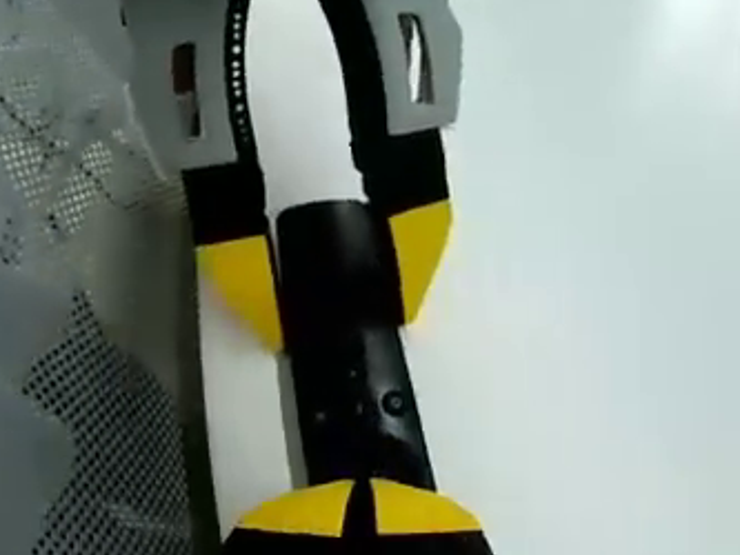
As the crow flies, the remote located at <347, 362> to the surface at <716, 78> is 16 inches.
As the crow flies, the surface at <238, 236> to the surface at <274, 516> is 3 inches.
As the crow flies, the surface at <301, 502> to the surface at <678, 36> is 20 inches.
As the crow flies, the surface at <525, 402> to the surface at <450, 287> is 2 inches.
